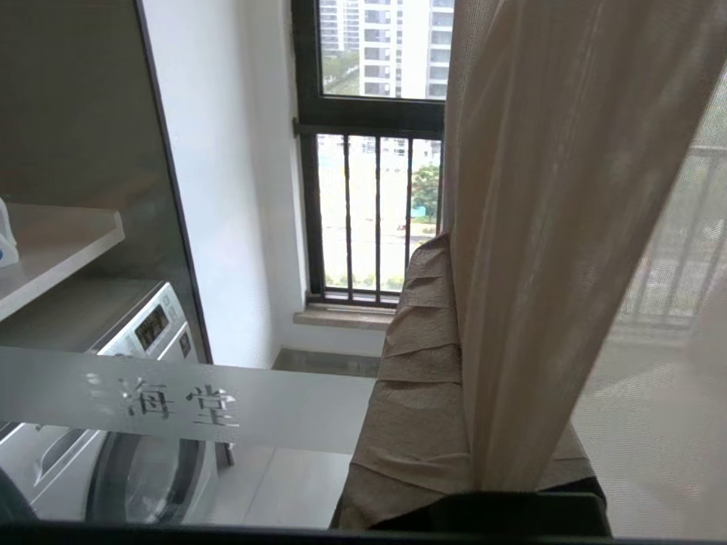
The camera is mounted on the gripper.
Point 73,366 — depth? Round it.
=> Roughly 35 centimetres.
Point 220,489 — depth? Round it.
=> Roughly 158 centimetres.
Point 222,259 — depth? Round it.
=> Roughly 150 centimetres.
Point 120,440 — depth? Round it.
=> Roughly 107 centimetres.
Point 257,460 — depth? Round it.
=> Roughly 165 centimetres.
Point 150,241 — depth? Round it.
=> Roughly 130 centimetres.
